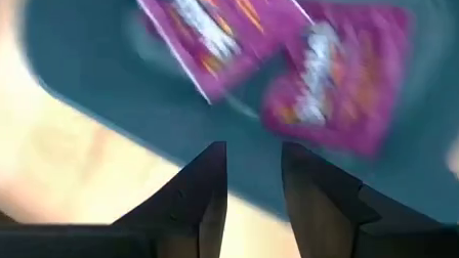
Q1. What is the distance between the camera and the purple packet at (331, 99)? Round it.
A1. Around 0.19 m.

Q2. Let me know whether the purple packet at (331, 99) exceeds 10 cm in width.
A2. No

